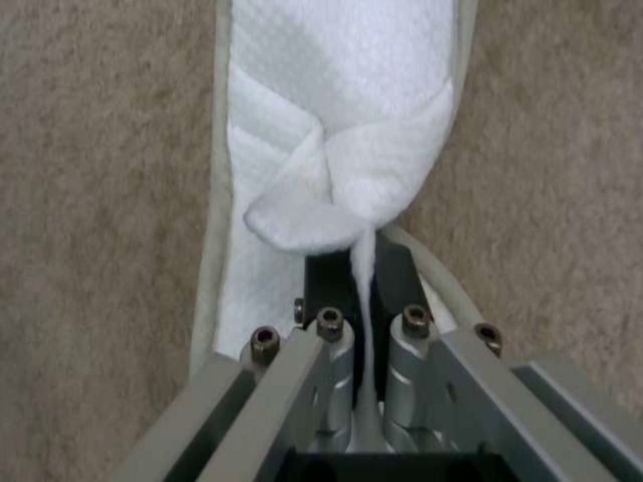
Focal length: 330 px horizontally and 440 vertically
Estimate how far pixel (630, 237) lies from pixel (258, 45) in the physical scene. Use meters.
0.151 meters.
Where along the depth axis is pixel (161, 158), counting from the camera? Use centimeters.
13.9 centimeters.
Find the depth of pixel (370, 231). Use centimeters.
11.9 centimeters.
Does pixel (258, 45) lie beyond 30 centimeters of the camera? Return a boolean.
False
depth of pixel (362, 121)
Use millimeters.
125 millimeters.
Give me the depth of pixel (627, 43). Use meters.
0.113 meters.
